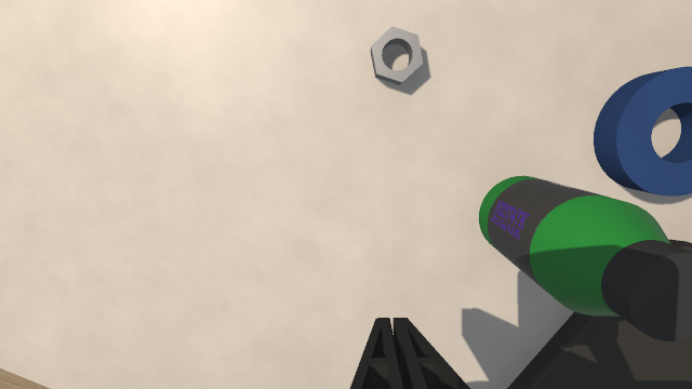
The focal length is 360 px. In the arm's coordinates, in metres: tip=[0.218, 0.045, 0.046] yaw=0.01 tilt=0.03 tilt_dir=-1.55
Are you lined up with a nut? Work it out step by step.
Nut: pixel (402, 41)
Where the gripper would land: (373, 236)
Offset right in the picture: about 0.017 m
Offset up in the picture: about 0.113 m
Picture right, in the arm's axes = (cos(yaw), sin(yaw)) = (cos(0.01), sin(0.01)) = (1.000, 0.010)
Picture up, in the arm's axes = (-sin(yaw), cos(yaw)) = (-0.010, 1.000)
Move = offset right * picture right + offset up * picture up = 0.017 * (1.000, 0.010) + 0.113 * (-0.010, 1.000) = (0.016, 0.113) m
New position = tip + move = (0.218, 0.045) + (0.016, 0.113) = (0.234, 0.158) m
Length of the move = sqrt(0.016^2 + 0.113^2) = 0.114 m
Lined up (within 0.02 m)? 0.114 >= 0.02, so no
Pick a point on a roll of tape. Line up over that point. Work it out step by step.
Roll of tape: pixel (633, 133)
Where the gripper would land: (373, 236)
Offset right in the picture: about 0.140 m
Offset up in the picture: about 0.061 m
Picture right, in the arm's axes = (cos(yaw), sin(yaw)) = (cos(0.01), sin(0.01)) = (1.000, 0.010)
Picture up, in the arm's axes = (-sin(yaw), cos(yaw)) = (-0.010, 1.000)
Move = offset right * picture right + offset up * picture up = 0.140 * (1.000, 0.010) + 0.061 * (-0.010, 1.000) = (0.139, 0.062) m
New position = tip + move = (0.218, 0.045) + (0.139, 0.062) = (0.357, 0.107) m
Length of the move = sqrt(0.139^2 + 0.062^2) = 0.152 m
Lined up to begin with (within 0.02 m)? 0.152 >= 0.02, so no
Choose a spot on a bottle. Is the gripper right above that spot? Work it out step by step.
Bottle: pixel (593, 253)
Where the gripper would land: (373, 236)
Offset right in the picture: about 0.075 m
Offset up in the picture: about 0.019 m, after correcting for the viewing angle (in raw pixels, the point is below the landing spot)
Picture right, in the arm's axes = (cos(yaw), sin(yaw)) = (cos(0.01), sin(0.01)) = (1.000, 0.010)
Picture up, in the arm's axes = (-sin(yaw), cos(yaw)) = (-0.010, 1.000)
Move = offset right * picture right + offset up * picture up = 0.075 * (1.000, 0.010) + 0.019 * (-0.010, 1.000) = (0.075, 0.020) m
New position = tip + move = (0.218, 0.045) + (0.075, 0.020) = (0.293, 0.065) m
Length of the move = sqrt(0.075^2 + 0.020^2) = 0.078 m
Lined up (within 0.02 m)? 0.078 >= 0.02, so no
